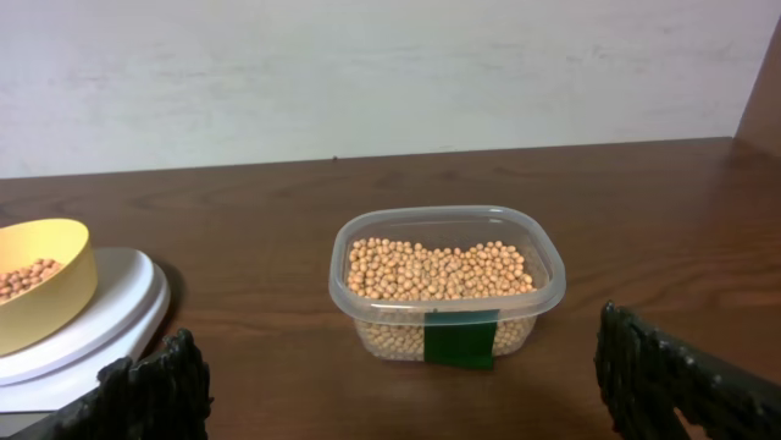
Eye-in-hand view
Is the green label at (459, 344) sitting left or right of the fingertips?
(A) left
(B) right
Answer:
(B)
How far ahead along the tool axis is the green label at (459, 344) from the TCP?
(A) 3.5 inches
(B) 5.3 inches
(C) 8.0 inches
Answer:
(B)
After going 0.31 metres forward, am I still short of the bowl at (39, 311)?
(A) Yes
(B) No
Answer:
(B)
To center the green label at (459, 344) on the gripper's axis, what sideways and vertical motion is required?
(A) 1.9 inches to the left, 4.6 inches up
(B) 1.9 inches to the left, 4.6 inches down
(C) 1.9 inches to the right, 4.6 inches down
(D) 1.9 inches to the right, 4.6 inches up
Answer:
(C)
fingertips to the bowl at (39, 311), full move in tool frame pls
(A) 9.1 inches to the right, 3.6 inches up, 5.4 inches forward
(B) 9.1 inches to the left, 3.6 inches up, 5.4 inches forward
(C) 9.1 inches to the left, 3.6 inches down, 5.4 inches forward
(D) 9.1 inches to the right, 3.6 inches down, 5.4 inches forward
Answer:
(C)
